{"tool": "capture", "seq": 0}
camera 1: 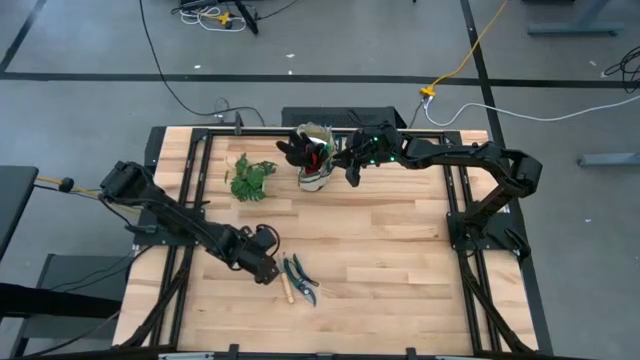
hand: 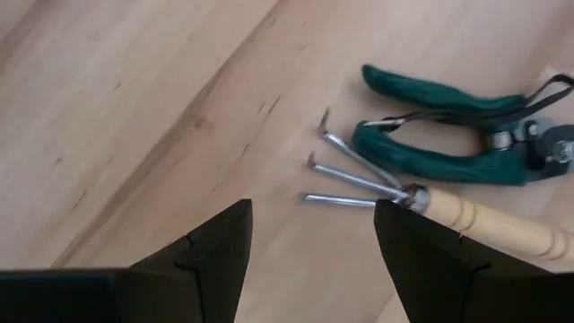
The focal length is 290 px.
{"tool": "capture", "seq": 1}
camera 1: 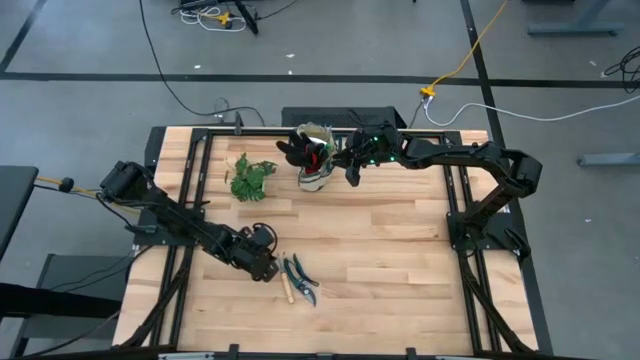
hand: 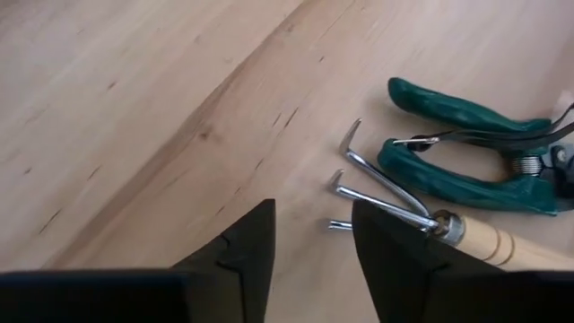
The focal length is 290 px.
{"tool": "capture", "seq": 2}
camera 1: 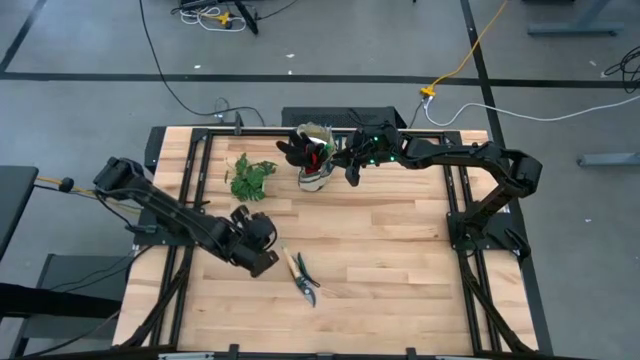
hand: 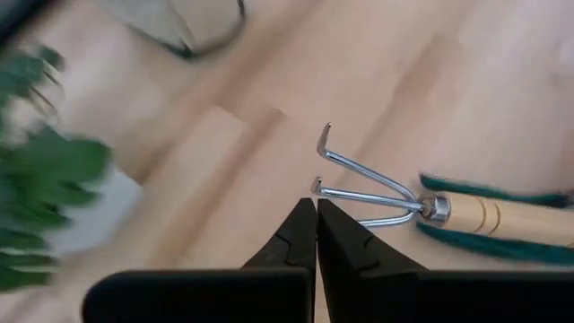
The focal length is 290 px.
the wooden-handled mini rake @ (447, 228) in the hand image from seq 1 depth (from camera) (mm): 128
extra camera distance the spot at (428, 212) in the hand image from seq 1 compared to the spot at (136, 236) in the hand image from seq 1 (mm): 28
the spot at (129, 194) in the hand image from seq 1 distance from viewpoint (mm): 110
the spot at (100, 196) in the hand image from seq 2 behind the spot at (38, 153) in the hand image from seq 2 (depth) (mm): 22
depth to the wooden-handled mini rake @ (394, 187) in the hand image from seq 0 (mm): 153
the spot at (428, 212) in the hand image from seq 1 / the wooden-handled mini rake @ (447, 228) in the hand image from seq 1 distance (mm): 11
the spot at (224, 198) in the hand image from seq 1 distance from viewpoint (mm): 118
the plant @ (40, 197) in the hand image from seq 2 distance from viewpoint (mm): 140
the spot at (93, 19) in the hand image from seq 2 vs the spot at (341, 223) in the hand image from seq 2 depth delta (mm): 232
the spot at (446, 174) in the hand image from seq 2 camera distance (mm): 223
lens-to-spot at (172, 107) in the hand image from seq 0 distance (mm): 138
